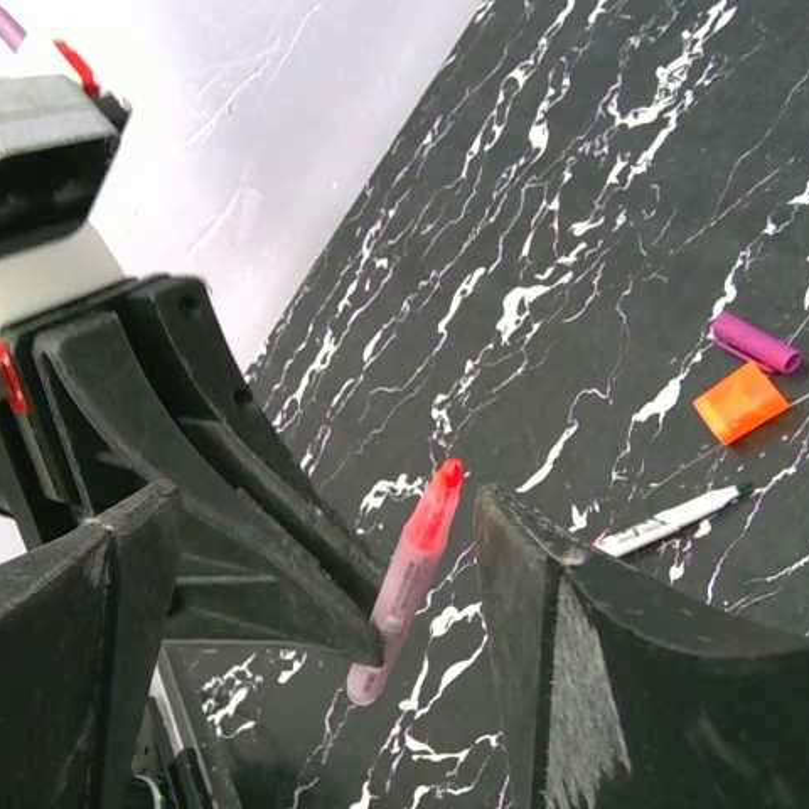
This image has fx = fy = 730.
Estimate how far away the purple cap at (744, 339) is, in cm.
31.9
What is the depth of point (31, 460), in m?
0.203
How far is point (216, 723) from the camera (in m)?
0.506
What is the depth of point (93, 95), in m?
0.191
